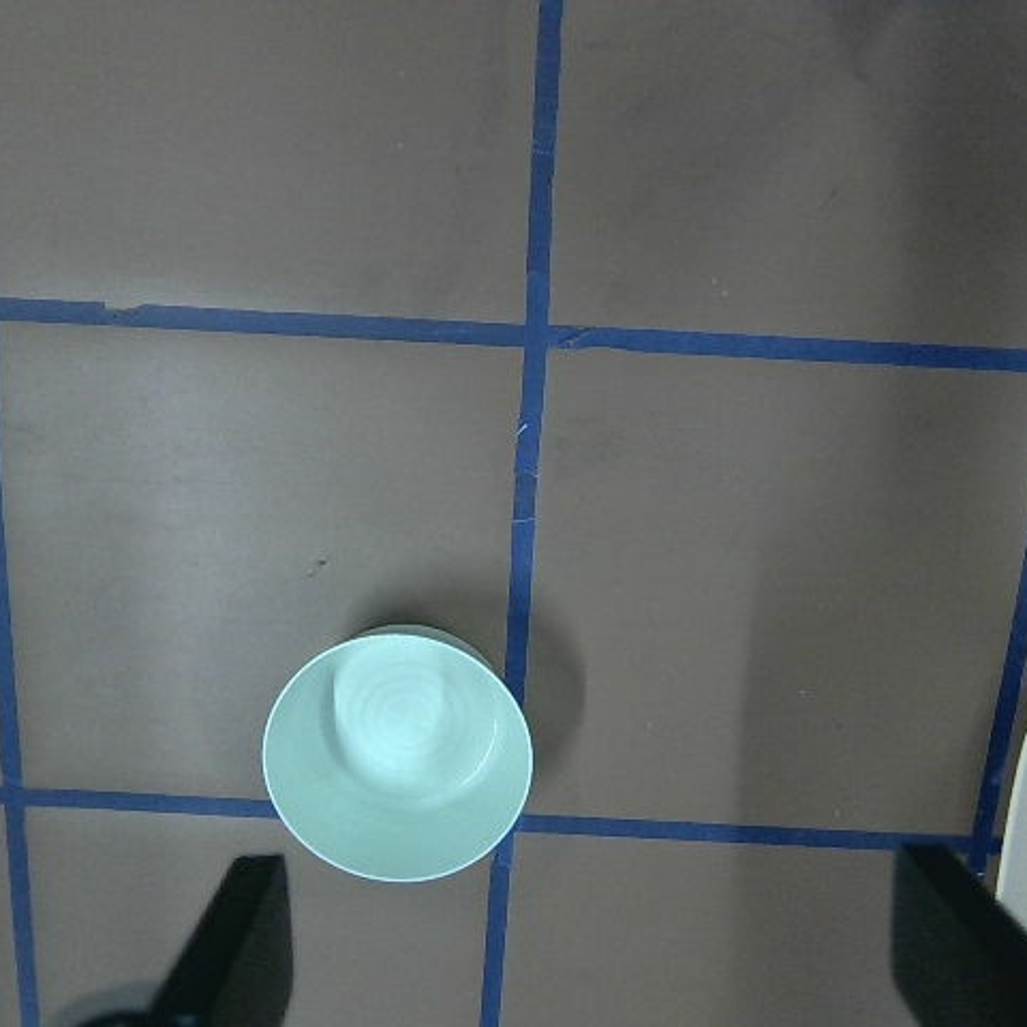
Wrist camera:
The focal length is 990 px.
**Question:** how wide would u say the mint-green bowl is
**Answer:** 12 centimeters

